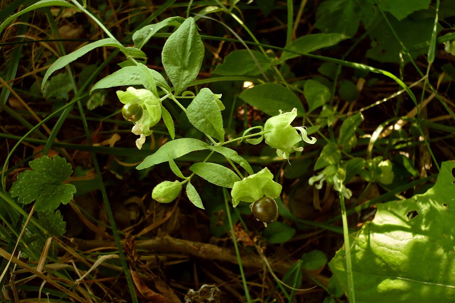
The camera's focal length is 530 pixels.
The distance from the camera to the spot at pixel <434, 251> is 24.2 centimeters.
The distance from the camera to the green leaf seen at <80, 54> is 18.5 centimeters.
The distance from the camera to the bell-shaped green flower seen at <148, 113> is 17.3 centimeters.
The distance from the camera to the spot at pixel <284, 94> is 25.2 centimeters.
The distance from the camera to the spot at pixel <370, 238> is 25.2 centimeters.
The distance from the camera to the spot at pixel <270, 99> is 25.1 centimeters.
